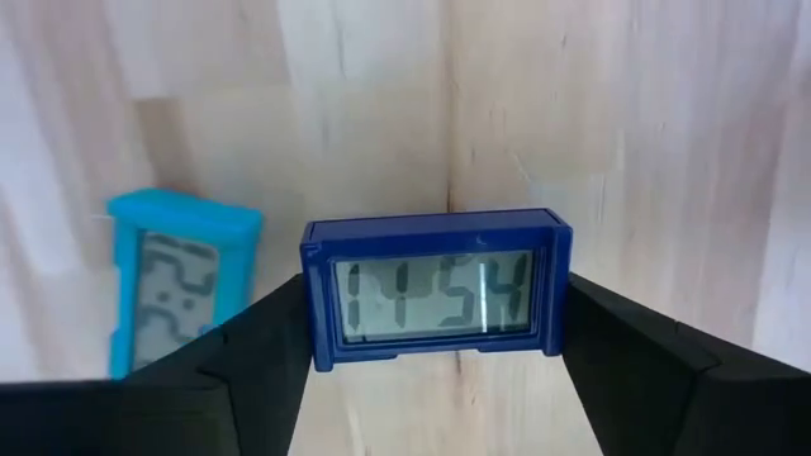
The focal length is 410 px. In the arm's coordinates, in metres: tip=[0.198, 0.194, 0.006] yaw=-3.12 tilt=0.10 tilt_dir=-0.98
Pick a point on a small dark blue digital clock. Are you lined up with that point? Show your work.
Small dark blue digital clock: at (435, 290)
Spot straight below the gripper: (443, 295)
Error right in the image ~ -0.002 m
Error up in the image ~ 0.005 m
Image right, in the arm's axes = (cos(yaw), sin(yaw)) = (cos(-3.12), sin(-3.12)) = (-1.000, -0.022)
Image up, in the arm's axes = (-sin(yaw), cos(yaw)) = (0.022, -1.000)
Move = error right * image right + error up * image up = -0.002 * (-1.000, -0.022) + 0.005 * (0.022, -1.000) = (0.002, -0.005) m
New position = tip + move = (0.198, 0.194) + (0.002, -0.005) = (0.200, 0.189) m
Distance to move = sqrt(0.002**2 + (-0.005)**2) = 0.005 m
Lined up (within 0.02 m)? 0.005 < 0.02, so yes
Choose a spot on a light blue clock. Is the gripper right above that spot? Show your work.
Light blue clock: at (180, 281)
Spot straight below the gripper: (443, 295)
Error right in the image ~ -0.072 m
Error up in the image ~ 0.001 m
Image right, in the arm's axes = (cos(yaw), sin(yaw)) = (cos(-3.12), sin(-3.12)) = (-1.000, -0.022)
Image up, in the arm's axes = (-sin(yaw), cos(yaw)) = (0.022, -1.000)
Move = error right * image right + error up * image up = -0.072 * (-1.000, -0.022) + 0.001 * (0.022, -1.000) = (0.072, 0.001) m
New position = tip + move = (0.198, 0.194) + (0.072, 0.001) = (0.270, 0.195) m
Distance to move = sqrt(0.072**2 + 0.001**2) = 0.072 m
Lined up (within 0.02 m)? 0.072 >= 0.02, so no
